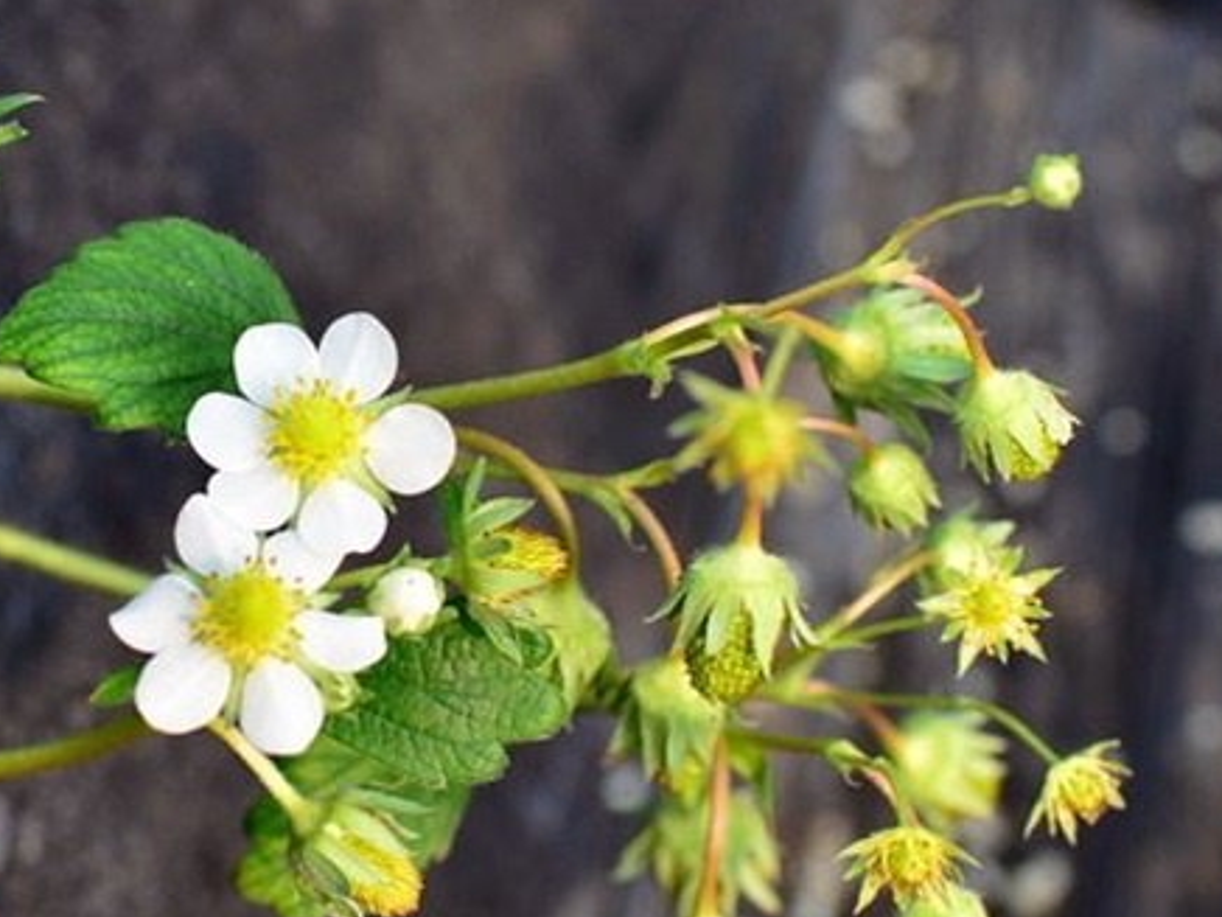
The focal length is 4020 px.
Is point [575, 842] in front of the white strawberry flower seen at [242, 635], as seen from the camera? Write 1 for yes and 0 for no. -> 0
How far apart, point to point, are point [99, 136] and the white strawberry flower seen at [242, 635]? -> about 18.6cm
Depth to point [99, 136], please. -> about 55.1cm
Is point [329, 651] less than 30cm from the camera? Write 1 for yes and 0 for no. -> 0
